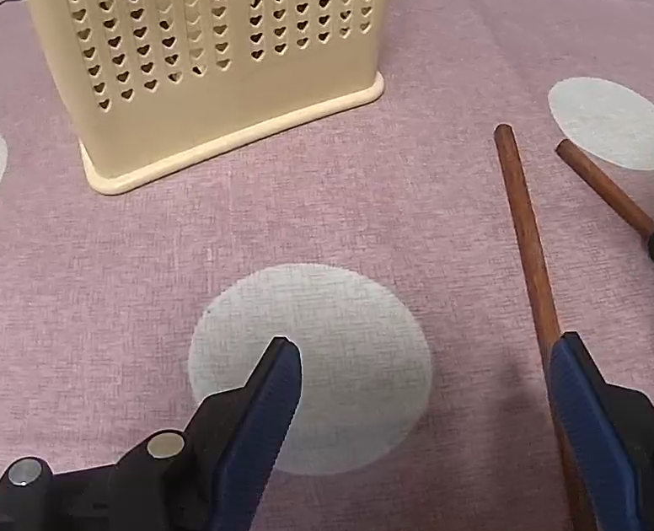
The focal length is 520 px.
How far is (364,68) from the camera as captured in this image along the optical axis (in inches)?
7.92

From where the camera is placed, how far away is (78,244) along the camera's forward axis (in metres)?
0.173

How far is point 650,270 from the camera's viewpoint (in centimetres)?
16.4

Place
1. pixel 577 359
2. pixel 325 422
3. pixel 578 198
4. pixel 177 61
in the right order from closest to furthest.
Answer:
pixel 577 359 < pixel 325 422 < pixel 177 61 < pixel 578 198

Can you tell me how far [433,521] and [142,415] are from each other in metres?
0.085

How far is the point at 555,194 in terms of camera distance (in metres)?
0.184

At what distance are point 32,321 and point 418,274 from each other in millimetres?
132

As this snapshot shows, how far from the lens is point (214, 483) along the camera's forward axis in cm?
7.5

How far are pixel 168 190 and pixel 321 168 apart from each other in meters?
0.059

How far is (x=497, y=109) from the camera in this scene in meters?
0.212

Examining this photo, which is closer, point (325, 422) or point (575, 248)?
point (325, 422)

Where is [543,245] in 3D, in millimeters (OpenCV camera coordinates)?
(76, -6, 171)

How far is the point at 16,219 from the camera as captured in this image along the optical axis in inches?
7.04

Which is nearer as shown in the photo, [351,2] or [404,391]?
[404,391]

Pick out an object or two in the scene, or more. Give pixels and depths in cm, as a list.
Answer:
- pink tablecloth (2,303): 15.8 cm

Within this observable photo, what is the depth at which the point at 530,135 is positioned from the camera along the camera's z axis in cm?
20.4

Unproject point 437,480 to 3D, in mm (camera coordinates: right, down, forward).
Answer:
(27, 59, 129)

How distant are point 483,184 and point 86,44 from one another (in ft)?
0.488
